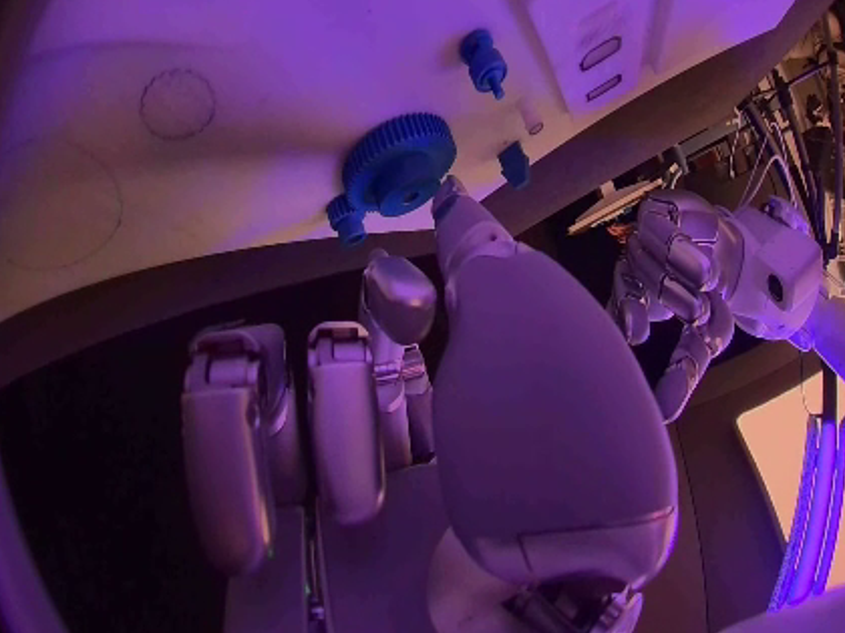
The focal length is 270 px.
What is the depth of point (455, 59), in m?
0.09
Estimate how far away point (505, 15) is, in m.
0.07
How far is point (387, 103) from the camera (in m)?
0.10
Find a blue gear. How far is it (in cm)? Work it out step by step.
Position in the image: (399, 163)
Edges: (348, 200), (450, 132)
Size in pixels = √((450 - 348)² + (200 - 132)²) = 123 px
Physical size ≈ 5.6 cm
Distance from the camera = focal length × physical size / size in pixels = 270 × 5.6 / 123 = 12.3 cm
